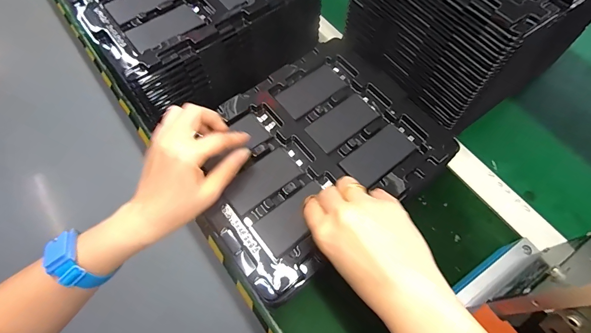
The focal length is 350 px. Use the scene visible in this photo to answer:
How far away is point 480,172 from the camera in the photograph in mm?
451

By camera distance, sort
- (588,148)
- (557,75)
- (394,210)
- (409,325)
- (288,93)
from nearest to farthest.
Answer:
(409,325) < (394,210) < (288,93) < (588,148) < (557,75)

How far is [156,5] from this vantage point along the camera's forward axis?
424 mm

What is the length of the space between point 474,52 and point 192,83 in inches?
12.68

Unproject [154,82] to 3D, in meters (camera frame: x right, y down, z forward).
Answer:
(-0.159, -0.096, 0.394)

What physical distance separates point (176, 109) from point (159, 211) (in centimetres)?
9.9

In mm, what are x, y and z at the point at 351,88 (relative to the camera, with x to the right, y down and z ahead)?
(71, -98, 438)

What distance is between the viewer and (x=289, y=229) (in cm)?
35.8

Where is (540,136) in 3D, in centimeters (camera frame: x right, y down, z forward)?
(34.9, -4.3, 49.4)

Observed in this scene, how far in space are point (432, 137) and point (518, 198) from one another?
0.461ft

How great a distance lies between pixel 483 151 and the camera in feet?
1.549

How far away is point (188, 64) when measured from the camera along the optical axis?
1.343 feet

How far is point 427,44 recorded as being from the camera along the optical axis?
401mm

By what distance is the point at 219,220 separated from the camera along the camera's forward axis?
377 mm

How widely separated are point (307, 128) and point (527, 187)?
302 millimetres

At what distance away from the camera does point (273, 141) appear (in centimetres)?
40.5

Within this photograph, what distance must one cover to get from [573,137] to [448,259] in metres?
0.273

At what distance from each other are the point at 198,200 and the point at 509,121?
0.444 m

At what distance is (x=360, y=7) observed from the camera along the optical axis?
1.488ft

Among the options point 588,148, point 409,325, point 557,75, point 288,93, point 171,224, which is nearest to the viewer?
point 409,325

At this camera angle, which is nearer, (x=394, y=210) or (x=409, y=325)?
(x=409, y=325)

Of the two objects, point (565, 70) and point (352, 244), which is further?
point (565, 70)

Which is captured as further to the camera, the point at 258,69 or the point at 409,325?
the point at 258,69
